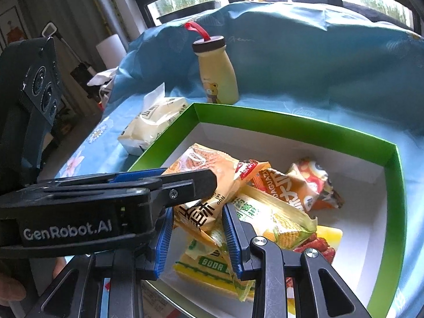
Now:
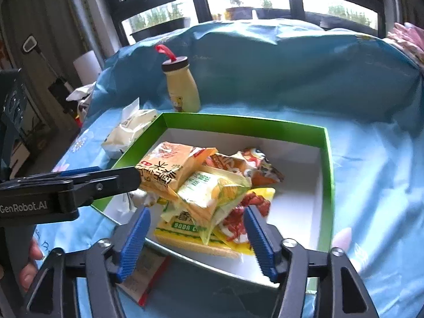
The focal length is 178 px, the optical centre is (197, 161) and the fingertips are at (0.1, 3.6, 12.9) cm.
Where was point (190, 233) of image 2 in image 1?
[222, 275]
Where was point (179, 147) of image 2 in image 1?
[216, 158]
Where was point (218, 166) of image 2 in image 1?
[268, 187]
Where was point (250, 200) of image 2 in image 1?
[308, 244]
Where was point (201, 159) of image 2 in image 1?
[249, 178]
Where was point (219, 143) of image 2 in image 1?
[264, 147]
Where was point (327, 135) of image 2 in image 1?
[398, 154]
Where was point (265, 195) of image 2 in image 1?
[329, 239]
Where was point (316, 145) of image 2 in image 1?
[380, 163]
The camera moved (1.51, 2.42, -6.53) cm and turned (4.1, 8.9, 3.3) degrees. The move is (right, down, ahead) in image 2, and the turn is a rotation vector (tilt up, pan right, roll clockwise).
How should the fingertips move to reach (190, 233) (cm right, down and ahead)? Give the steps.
Same point in image 1: (222, 275)
Lens distortion: too large to triangulate
Depth ≈ 18.8 cm
Right of the camera ≈ -0.8 cm
Down from the camera ≈ 8.0 cm
Offset = (right, down, depth) − fingertips = (-0.8, 8.0, 18.8) − (0.1, 3.6, 12.9) = (-0.9, 4.4, 5.9) cm
If I closed now, would that point be between the fingertips? no
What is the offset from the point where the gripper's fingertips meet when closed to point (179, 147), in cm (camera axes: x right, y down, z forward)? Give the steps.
Same point in image 1: (216, 158)
Lens distortion: small
Corrected for the turn = (216, 158) rotated by (-4.1, -8.9, -3.3) degrees = (188, 170)
Shift in y = 170 − 147 = 23 px
Pixels from centre = 170 − 161 = 9 px
Depth = (focal length × move down − pixels from centre × move ahead) ÷ shift = (178 × 2.42 − 9 × (-6.53)) ÷ 23 = (430.76 − (-58.77)) ÷ 23 = 489.53 ÷ 23 = 21.3 cm
Right of the camera = (x − centre x) × depth ÷ focal length = (179 − 197) × 21.3 ÷ 178 = -2.2 cm
Down from the camera = (y − centre y) × depth ÷ focal length = (147 − 161) × 21.3 ÷ 178 = -1.7 cm
Offset = (right, down, depth) − fingertips = (-2.2, -1.7, 21.3) − (0.1, 3.6, 12.9) = (-2.3, -5.3, 8.4) cm
If I closed now, would that point be between the fingertips? no
